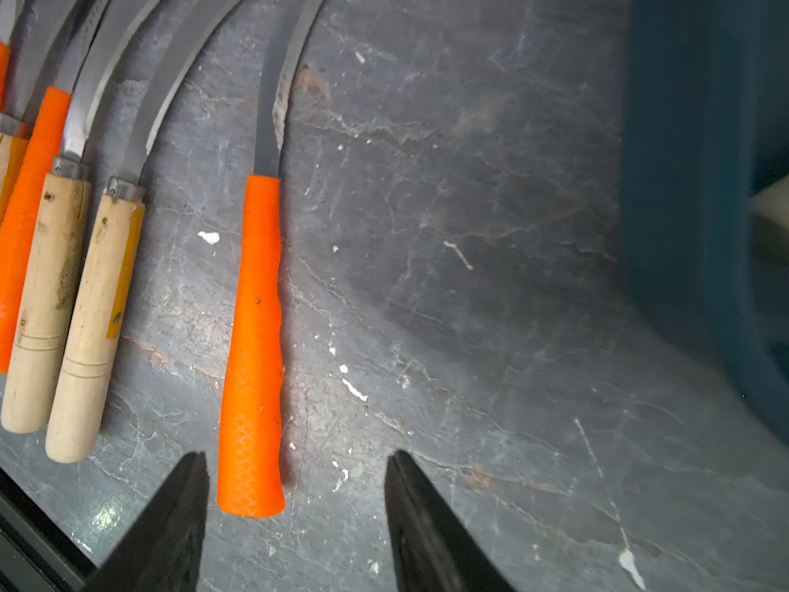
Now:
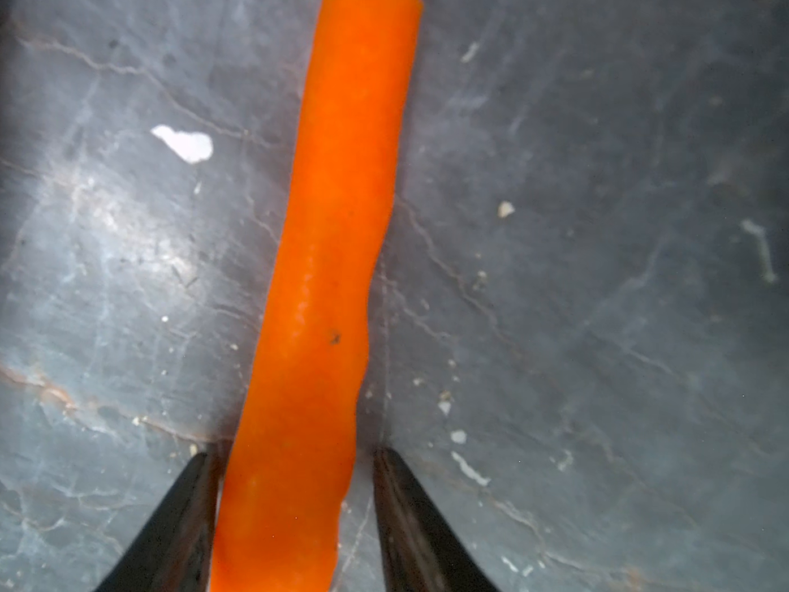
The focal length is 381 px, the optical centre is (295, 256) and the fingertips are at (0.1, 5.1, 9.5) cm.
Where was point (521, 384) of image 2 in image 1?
[367, 334]
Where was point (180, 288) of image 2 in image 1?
[209, 297]
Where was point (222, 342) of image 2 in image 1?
[226, 322]
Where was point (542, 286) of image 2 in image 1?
[362, 282]
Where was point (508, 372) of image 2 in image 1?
[358, 328]
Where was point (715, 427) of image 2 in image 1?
[481, 355]
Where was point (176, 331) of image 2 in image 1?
[207, 318]
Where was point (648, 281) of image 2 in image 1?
[410, 274]
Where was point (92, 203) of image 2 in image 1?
[175, 264]
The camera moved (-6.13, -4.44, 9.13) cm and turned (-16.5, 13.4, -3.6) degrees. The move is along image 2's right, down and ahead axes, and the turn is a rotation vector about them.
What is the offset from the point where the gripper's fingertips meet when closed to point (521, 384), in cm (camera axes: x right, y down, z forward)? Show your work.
Match in image 1: (367, 334)
Lens distortion: small
Without the rotation = (367, 334) rotated by (16.5, -13.4, 3.6) degrees = (275, 224)
Disparity in x = 275 - 521 = -246 px
Pixels from centre = 275 - 295 = -20 px
Depth = (focal length * move right - pixels from centre * move ahead) / disparity = (381 * (-6.13) - (-20) * 9.13) / (-246) = (-2335.53 - (-182.6)) / (-246) = -2152.93 / (-246) = 8.8 cm
Right of the camera ~ 5.2 cm
Down from the camera ~ 2.7 cm
From the fingertips = (right, down, depth) - fingertips = (5.2, 2.7, 8.8) - (0.1, 5.1, 9.5) = (5.1, -2.4, -0.7) cm
Is that point where the fingertips would close? no
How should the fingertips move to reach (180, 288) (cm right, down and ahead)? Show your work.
Match in image 1: (209, 297)
Lens distortion: small
Without the rotation = (209, 297) rotated by (16.5, -13.4, 3.6) degrees = (107, 175)
Disparity in y = 175 - 288 = -113 px
Pixels from centre = 175 - 256 = -81 px
Depth = (focal length * move down - pixels from centre * move ahead) / disparity = (381 * (-4.44) - (-81) * 9.13) / (-113) = (-1691.64 - (-739.53)) / (-113) = -952.11 / (-113) = 8.4 cm
Right of the camera = (x - centre x) * depth / focal length = (180 - 295) * 8.4 / 381 = -2.5 cm
Down from the camera = (y - centre y) * depth / focal length = (288 - 256) * 8.4 / 381 = 0.7 cm
From the fingertips = (right, down, depth) - fingertips = (-2.5, 0.7, 8.4) - (0.1, 5.1, 9.5) = (-2.6, -4.4, -1.1) cm
Is that point where the fingertips would close? no
